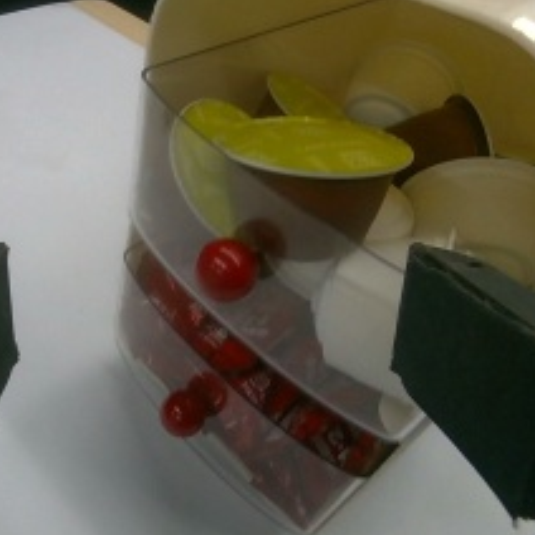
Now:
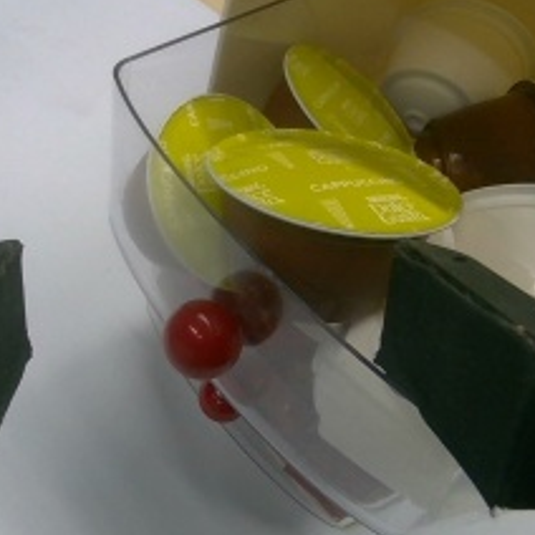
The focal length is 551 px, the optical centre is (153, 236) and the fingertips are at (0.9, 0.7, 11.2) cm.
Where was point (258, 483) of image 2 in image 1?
[226, 500]
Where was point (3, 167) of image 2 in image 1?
out of view
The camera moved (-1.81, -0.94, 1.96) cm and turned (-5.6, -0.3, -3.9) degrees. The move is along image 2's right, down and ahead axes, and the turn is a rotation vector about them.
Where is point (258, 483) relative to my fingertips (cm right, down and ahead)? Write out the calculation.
Match in image 1: (226, 500)
Lens distortion: small
Without the rotation = (226, 500) rotated by (5.6, 0.3, 3.9) degrees = (210, 441)
Shift in x = 210 - 258 = -48 px
Pixels from centre = 210 - 153 = 57 px
Depth = (focal length · move right - pixels from centre · move ahead) / shift = (551 · (-1.81) - 57 · 1.96) / (-48) = (-997.31 - 111.72) / (-48) = -1109.03 / (-48) = 23.1 cm
Right of the camera = (x - centre x) · depth / focal length = (258 - 153) · 23.1 / 551 = 4.4 cm
Down from the camera = (y - centre y) · depth / focal length = (483 - 236) · 23.1 / 551 = 10.4 cm
Offset = (right, down, depth) - fingertips = (4.4, 10.4, 23.1) - (0.9, 0.7, 11.2) = (3.5, 9.7, 11.9) cm
If I closed now, would that point be between the fingertips? no
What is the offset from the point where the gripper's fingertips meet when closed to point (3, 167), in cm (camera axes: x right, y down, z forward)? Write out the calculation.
Match in image 1: out of view, so can't triangulate
Depth ≈ 32.6 cm
Right of the camera = (x - centre x) · depth / focal length = (3 - 153) · 32.6 / 551 = -8.9 cm
Down from the camera = (y - centre y) · depth / focal length = (167 - 236) · 32.6 / 551 = -4.1 cm
Offset = (right, down, depth) - fingertips = (-8.9, -4.1, 32.6) - (0.9, 0.7, 11.2) = (-9.8, -4.8, 21.4) cm
If I closed now, would that point be between the fingertips? no
